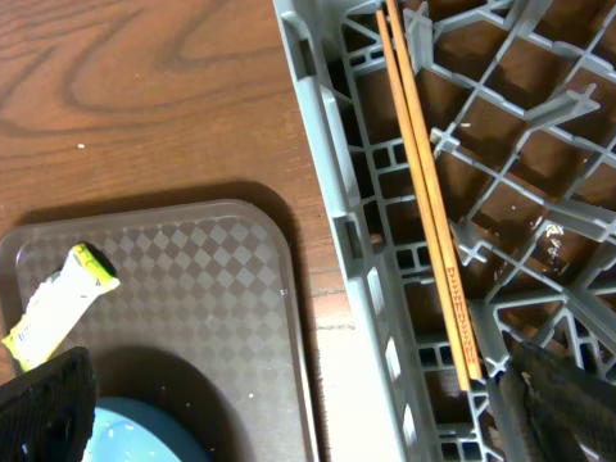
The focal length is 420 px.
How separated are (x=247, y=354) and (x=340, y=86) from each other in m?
0.213

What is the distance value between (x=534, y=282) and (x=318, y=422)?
0.613 ft

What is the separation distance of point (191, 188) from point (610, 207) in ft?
0.923

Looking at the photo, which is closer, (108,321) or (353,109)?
(353,109)

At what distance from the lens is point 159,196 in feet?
1.105

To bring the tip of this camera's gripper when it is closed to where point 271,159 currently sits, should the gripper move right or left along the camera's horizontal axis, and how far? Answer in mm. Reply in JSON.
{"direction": "left", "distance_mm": 24}

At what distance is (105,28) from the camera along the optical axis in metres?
0.328

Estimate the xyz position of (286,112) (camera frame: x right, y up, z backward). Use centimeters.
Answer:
(-1.5, 8.5, -29.7)

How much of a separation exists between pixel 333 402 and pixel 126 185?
0.793 ft

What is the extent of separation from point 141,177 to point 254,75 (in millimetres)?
127

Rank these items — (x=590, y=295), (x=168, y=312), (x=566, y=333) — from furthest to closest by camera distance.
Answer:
(x=168, y=312) → (x=566, y=333) → (x=590, y=295)

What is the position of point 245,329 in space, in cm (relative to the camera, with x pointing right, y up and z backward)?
(-4.9, -7.8, -32.8)

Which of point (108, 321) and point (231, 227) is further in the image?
point (108, 321)

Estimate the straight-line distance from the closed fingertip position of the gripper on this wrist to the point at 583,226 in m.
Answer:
0.163

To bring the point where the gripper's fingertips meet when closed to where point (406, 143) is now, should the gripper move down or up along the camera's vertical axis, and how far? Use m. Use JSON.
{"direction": "up", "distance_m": 0.088}

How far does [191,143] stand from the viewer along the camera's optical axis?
1.053ft

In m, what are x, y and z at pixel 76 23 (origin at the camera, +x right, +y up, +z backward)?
(-0.192, 0.172, -0.335)

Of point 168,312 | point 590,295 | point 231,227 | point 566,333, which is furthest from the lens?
point 168,312

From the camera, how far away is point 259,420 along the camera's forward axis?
33.5 centimetres

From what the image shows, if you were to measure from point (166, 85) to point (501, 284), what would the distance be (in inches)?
10.94

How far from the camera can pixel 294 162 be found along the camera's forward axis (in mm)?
301

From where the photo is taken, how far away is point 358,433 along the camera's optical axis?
1.035 ft

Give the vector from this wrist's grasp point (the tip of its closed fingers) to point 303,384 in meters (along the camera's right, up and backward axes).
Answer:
(0.000, -0.082, -0.221)

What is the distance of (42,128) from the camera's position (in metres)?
0.360

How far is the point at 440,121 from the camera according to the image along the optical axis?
0.266m

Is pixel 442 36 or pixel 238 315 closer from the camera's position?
pixel 442 36

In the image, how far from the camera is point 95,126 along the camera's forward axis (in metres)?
0.344
